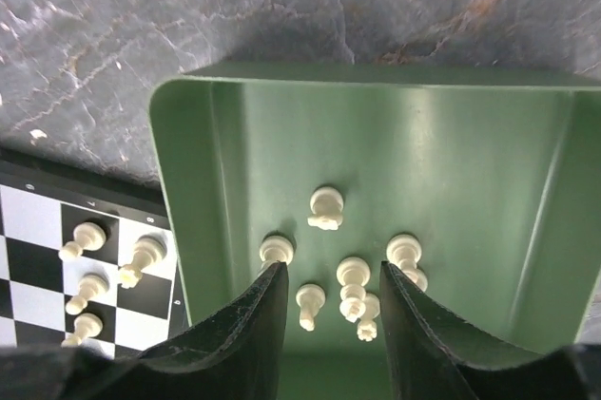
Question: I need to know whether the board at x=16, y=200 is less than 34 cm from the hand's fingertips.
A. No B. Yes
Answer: B

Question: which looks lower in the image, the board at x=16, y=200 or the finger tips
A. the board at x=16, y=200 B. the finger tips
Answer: B

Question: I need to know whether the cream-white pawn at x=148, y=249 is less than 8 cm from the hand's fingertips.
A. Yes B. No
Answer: B

